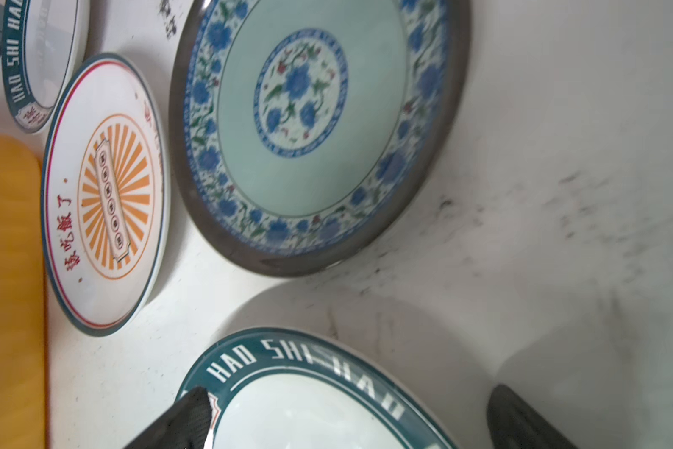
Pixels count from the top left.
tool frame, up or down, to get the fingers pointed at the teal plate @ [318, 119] up
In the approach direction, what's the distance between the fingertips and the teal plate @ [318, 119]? 0.077 m
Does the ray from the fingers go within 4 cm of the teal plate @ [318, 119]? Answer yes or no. no
